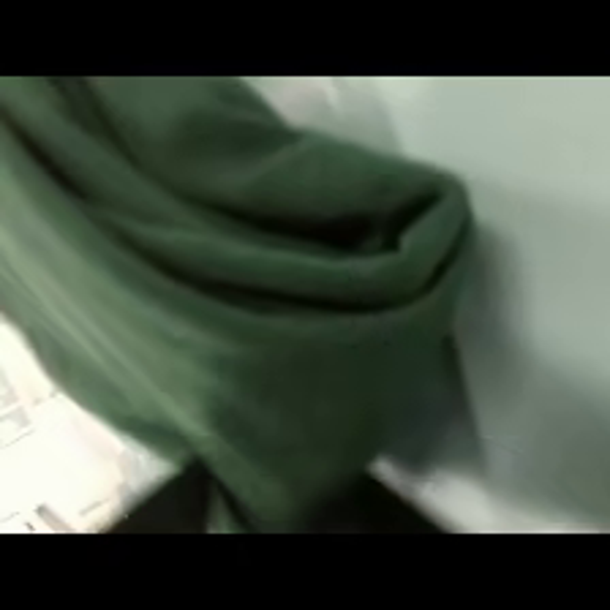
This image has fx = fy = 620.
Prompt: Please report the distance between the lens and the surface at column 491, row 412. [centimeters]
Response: 12.4 cm

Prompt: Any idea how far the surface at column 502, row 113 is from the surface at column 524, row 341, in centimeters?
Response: 4.0 cm

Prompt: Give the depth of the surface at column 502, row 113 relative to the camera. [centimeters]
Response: 9.2 cm

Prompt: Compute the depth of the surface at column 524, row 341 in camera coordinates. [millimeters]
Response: 111 mm

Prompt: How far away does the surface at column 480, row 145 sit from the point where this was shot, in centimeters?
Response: 9.8 cm

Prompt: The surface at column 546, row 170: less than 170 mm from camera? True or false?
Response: true

